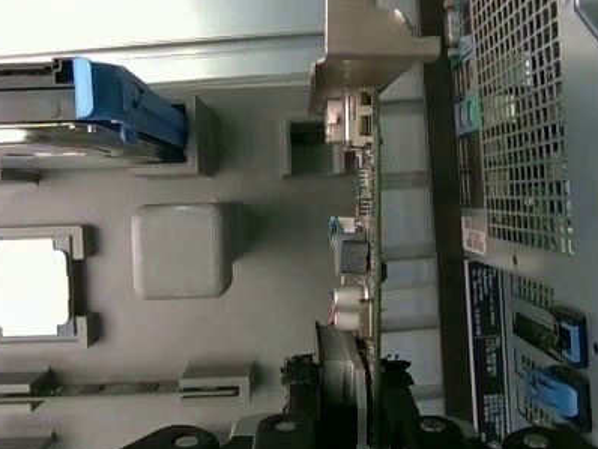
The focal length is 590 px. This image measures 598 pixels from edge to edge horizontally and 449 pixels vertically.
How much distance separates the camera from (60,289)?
1.006 ft

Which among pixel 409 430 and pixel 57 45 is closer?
pixel 409 430

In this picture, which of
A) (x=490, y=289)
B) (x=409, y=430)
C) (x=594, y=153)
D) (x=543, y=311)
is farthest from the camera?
(x=490, y=289)

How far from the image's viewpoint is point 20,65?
16.9cm

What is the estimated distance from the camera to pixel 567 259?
7.41 inches

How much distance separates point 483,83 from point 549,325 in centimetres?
11.0

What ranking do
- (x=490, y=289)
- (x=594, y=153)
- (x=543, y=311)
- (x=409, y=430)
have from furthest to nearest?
(x=490, y=289)
(x=543, y=311)
(x=594, y=153)
(x=409, y=430)

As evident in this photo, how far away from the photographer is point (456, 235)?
12.22 inches

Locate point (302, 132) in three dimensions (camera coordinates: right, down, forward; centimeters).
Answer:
(0.2, -4.5, 28.8)

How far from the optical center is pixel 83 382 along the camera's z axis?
32.3 cm

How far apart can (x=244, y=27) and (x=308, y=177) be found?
0.09 meters

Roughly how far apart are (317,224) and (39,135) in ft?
0.56

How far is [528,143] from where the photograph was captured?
8.45 inches

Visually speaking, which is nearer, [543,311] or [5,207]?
[543,311]

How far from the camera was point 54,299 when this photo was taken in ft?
1.01

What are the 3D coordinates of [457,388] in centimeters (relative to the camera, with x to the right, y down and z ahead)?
(8.5, 8.7, 31.5)

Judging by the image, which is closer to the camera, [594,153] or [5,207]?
[594,153]

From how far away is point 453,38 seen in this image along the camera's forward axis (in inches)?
11.60

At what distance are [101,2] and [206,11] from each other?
0.06 m

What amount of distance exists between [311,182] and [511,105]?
0.396ft

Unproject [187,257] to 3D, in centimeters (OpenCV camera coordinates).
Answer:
(-3.4, 1.0, 18.0)

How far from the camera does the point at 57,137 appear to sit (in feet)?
0.59

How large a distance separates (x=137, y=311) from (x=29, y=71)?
0.18 m
